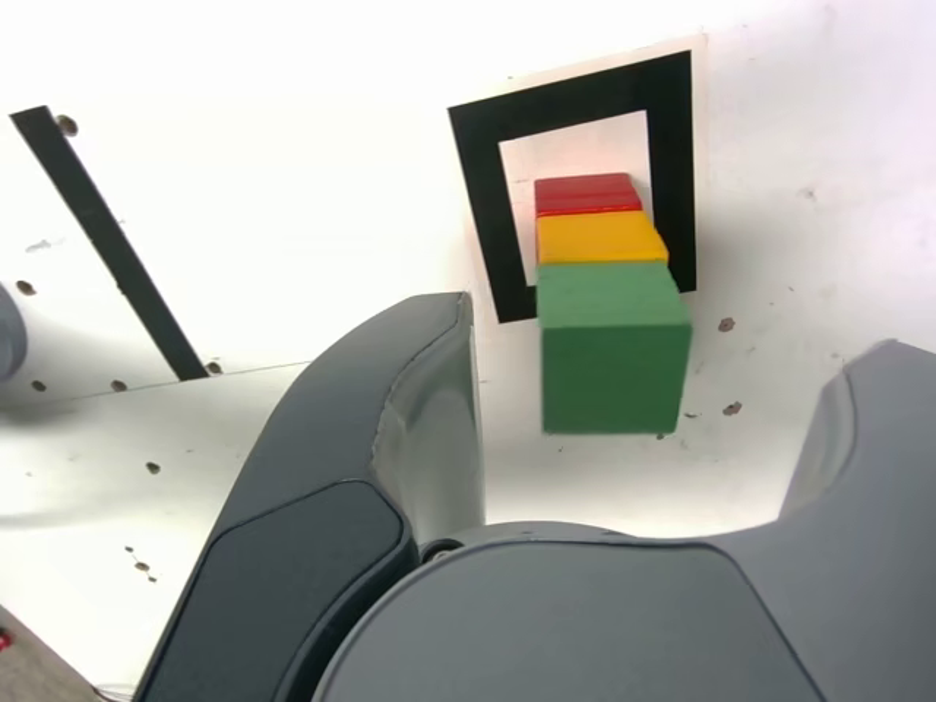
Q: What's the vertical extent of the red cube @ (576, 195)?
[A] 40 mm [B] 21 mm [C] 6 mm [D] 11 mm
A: A
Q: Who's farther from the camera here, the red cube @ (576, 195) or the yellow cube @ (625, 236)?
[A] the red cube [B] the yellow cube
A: A
